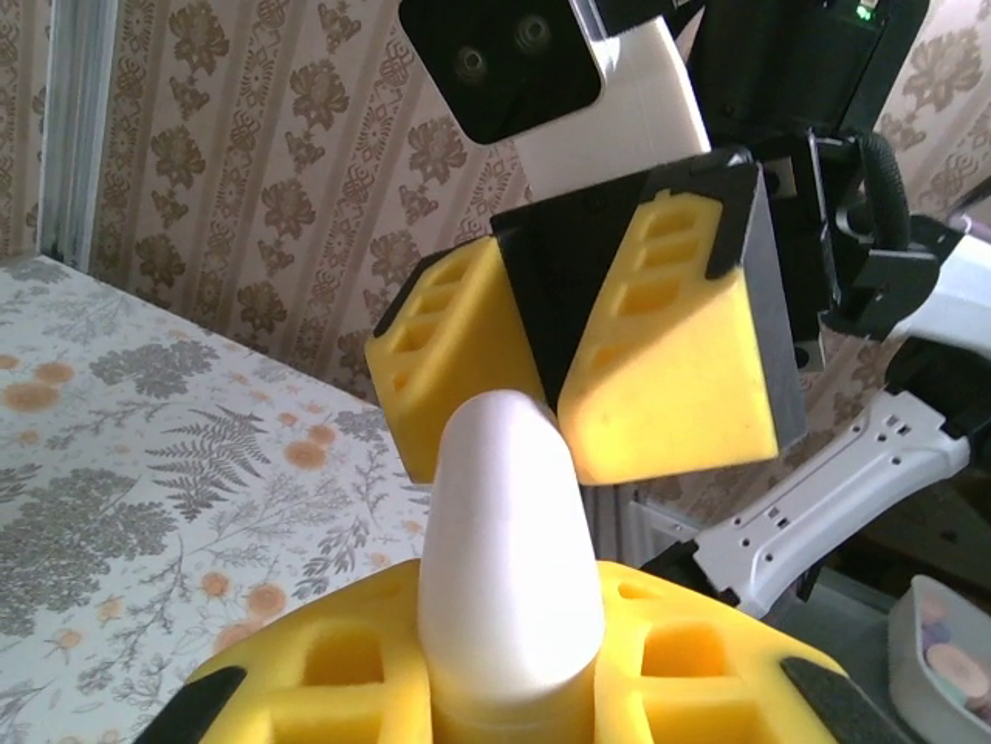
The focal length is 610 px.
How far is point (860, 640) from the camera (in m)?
0.723
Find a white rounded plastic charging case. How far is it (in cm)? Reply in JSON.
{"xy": [504, 527], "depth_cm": 6.7}
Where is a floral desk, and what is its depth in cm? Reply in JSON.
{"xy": [140, 465], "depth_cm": 51.0}
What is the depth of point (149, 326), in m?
0.676
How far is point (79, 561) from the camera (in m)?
0.420
